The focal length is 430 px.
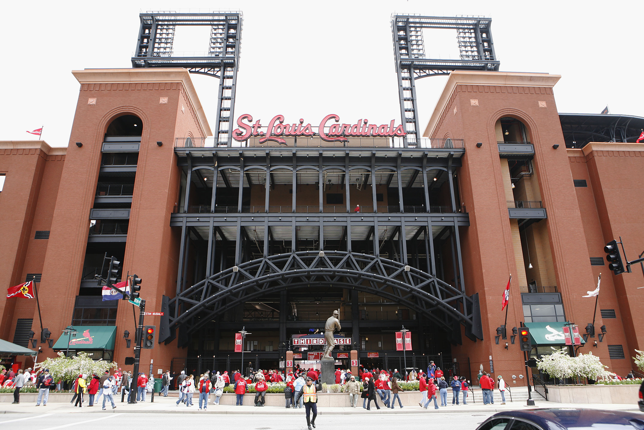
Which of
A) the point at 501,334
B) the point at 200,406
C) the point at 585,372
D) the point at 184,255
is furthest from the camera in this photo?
the point at 184,255

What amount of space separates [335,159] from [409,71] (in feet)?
60.6

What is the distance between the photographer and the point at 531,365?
1089 inches

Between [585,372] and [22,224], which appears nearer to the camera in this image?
[585,372]

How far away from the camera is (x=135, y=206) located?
117ft

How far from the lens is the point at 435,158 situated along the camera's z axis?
39.0 m

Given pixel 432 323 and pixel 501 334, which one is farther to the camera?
pixel 432 323

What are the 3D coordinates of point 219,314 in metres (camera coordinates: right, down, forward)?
(-9.24, 8.98, 39.22)

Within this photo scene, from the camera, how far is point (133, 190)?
37000 mm

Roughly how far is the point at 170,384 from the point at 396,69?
40.4 m

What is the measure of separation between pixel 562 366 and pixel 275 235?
2563cm

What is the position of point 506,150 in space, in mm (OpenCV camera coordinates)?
(16517, -5797, 38719)

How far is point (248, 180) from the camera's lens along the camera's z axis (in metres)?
44.2

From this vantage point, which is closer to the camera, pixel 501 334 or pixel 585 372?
pixel 585 372

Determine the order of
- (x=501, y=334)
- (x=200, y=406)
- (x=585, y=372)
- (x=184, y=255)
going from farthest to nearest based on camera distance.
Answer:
(x=184, y=255) > (x=501, y=334) > (x=585, y=372) > (x=200, y=406)

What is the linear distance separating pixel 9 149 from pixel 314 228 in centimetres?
2877

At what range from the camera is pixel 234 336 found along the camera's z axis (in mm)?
47406

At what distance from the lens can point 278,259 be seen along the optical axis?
116 feet

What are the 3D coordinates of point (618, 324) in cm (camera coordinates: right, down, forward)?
(2442, 902, 3569)

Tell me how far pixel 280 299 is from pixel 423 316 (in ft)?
46.1

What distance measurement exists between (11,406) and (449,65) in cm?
4877

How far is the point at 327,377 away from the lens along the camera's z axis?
2564 centimetres

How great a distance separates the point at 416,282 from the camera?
41375 millimetres
